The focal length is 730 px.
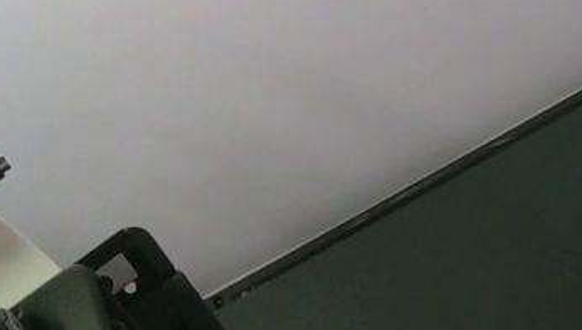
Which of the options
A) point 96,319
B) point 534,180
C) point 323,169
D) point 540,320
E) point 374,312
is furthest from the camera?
point 323,169

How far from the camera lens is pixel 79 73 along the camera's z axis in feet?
2.15

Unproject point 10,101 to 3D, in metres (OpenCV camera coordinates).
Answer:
(-0.233, -0.055, 0.649)

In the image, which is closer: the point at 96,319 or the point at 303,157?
the point at 96,319

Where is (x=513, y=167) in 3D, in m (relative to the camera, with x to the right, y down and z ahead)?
(0.240, 0.003, 0.760)

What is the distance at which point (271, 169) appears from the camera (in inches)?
30.72

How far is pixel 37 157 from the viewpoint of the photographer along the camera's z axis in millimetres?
683

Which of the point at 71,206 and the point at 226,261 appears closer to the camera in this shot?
the point at 71,206

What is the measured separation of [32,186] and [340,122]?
303 mm

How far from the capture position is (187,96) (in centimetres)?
70.2

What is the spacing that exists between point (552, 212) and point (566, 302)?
0.354ft

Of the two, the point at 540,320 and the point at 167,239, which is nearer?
the point at 540,320

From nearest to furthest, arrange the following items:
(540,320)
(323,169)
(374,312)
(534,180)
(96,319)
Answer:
(96,319)
(540,320)
(374,312)
(534,180)
(323,169)

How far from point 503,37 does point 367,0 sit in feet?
0.61

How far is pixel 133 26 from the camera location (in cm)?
64.9

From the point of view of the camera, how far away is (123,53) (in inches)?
25.91

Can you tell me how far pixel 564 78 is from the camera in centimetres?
86.5

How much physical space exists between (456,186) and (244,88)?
0.25 meters

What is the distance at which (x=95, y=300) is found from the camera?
0.635 ft

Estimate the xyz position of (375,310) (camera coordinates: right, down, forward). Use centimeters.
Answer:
(8.1, 13.3, 68.0)

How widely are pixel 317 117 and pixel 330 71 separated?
0.05 m

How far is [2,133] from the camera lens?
0.66m
